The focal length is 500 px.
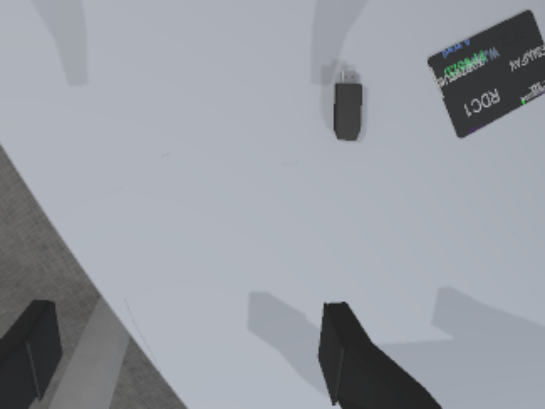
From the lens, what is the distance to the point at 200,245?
11.64 inches

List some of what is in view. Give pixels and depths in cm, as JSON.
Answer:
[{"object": "plug", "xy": [347, 108], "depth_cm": 27.5}, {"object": "card", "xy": [493, 72], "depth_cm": 28.5}]

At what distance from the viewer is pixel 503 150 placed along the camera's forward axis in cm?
30.1

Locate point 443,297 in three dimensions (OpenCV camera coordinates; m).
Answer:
(0.118, 0.062, 0.325)

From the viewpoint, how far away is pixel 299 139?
285mm

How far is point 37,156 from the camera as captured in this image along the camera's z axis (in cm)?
27.0

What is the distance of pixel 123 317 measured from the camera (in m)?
0.304

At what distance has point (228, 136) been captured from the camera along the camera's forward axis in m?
0.280

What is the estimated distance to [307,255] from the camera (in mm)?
305

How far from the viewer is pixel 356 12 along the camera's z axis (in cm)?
26.8
